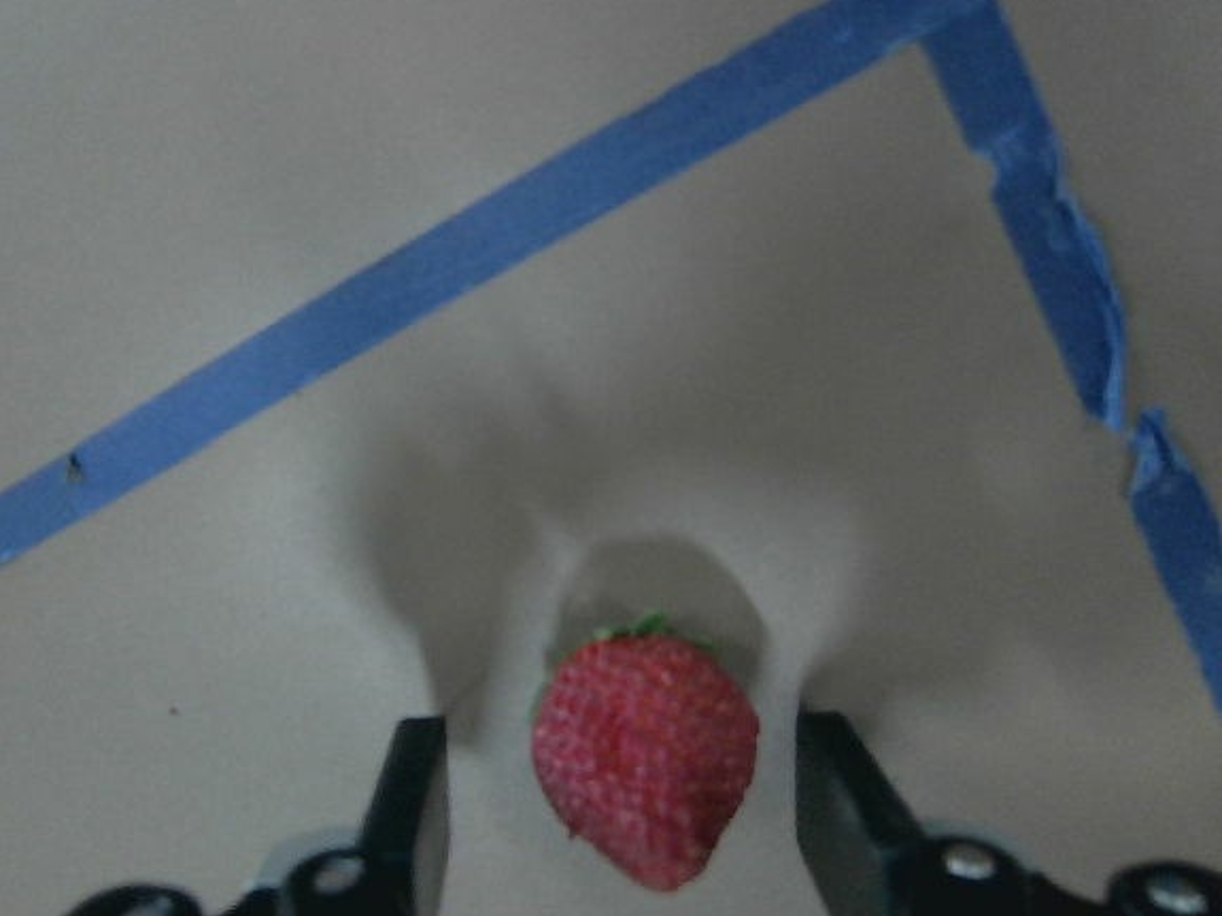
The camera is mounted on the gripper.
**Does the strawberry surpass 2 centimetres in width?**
yes

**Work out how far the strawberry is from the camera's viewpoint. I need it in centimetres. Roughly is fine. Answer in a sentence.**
The strawberry has a depth from the camera of 14 centimetres.

